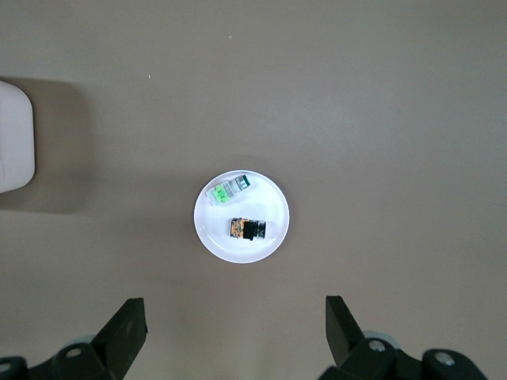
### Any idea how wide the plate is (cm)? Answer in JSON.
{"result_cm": 18}

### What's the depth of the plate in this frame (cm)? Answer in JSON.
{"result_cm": 60}

